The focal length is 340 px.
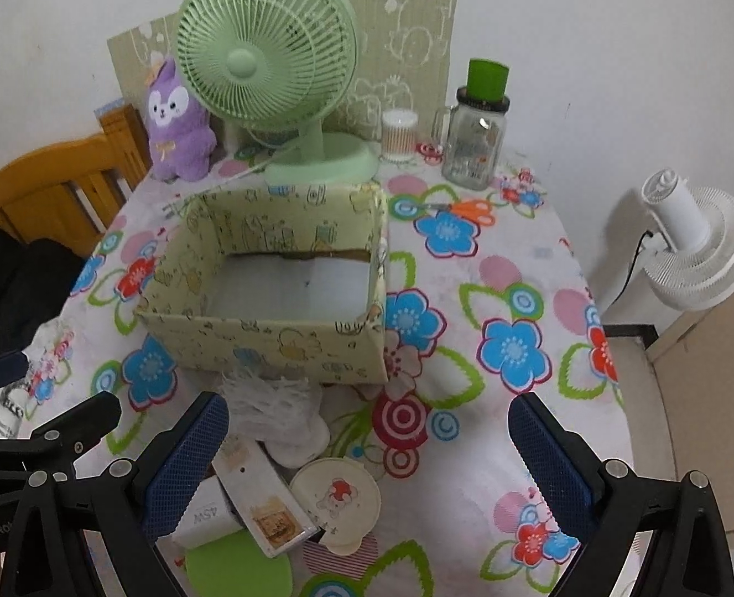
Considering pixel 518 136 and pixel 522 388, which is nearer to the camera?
pixel 522 388

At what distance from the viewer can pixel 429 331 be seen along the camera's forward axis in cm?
33.1

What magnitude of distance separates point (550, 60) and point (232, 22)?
0.483m

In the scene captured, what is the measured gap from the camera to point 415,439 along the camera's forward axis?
0.268 m

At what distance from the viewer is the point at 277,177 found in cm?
47.1

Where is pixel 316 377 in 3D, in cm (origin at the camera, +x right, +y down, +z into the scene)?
(-4.2, 6.6, 28.0)

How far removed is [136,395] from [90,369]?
0.297 feet

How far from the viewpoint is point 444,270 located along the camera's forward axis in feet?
1.234

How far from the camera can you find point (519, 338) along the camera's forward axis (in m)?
0.322

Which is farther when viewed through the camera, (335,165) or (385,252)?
(335,165)

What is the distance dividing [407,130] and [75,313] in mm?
551

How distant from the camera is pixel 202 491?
214mm

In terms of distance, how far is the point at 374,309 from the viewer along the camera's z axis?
0.227m

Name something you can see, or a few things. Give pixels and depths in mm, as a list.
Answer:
- long white packet [260,494]: 215 mm
- round lid [334,494]: 234 mm

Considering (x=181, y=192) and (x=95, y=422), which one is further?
(x=181, y=192)

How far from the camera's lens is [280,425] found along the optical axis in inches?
9.25

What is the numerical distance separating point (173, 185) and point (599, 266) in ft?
3.373

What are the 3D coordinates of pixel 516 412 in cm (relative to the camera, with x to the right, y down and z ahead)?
(5.0, 3.8, 10.2)
